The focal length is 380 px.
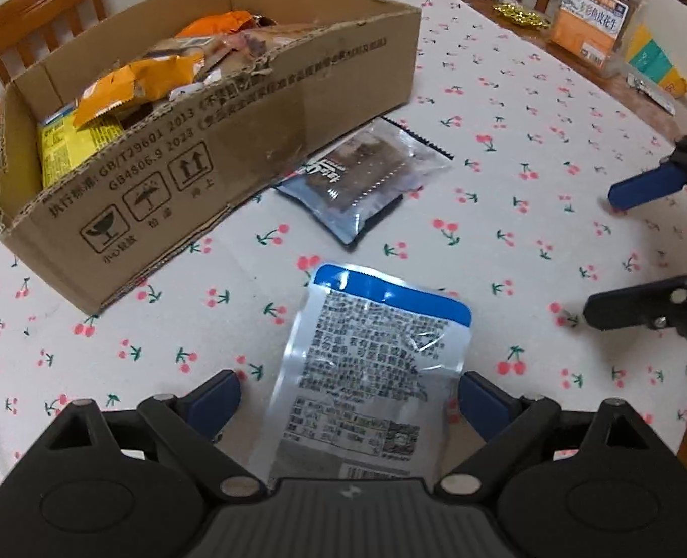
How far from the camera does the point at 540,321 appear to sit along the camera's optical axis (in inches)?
6.58

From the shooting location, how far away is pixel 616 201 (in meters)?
0.189

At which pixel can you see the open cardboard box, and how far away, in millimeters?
(204,165), 160 millimeters

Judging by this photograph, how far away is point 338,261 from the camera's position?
0.603ft

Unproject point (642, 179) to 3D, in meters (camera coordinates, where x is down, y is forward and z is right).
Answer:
(-0.061, 0.166, 0.179)

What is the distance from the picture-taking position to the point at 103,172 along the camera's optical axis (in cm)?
12.1

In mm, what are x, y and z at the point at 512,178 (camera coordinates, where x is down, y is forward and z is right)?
(-64, 214, 107)

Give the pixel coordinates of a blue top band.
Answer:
[392,291]

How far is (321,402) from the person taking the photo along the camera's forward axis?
148 millimetres

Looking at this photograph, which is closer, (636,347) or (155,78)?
(636,347)

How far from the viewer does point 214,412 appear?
0.117 m

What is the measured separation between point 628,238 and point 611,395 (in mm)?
111

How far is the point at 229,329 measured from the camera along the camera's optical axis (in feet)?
0.546

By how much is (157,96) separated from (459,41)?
29.0cm

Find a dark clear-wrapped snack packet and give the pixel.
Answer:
(365,176)

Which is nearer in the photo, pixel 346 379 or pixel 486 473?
pixel 486 473

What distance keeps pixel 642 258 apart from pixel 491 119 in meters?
0.146

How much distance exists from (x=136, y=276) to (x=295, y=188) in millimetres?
95

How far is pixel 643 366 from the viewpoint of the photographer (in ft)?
0.499
